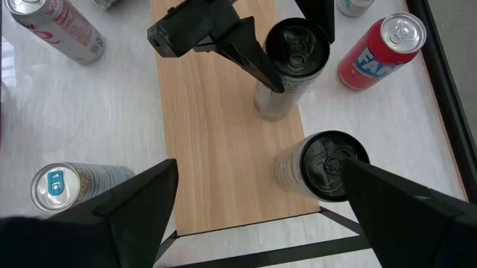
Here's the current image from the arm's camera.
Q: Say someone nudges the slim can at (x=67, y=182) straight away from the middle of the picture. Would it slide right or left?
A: Left
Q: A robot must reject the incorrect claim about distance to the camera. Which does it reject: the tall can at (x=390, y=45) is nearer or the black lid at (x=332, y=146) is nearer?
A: The tall can is nearer
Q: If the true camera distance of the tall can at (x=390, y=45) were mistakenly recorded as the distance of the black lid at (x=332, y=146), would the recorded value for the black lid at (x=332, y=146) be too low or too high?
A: Too high
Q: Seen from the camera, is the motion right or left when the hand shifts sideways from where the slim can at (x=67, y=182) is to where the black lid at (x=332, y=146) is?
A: Right
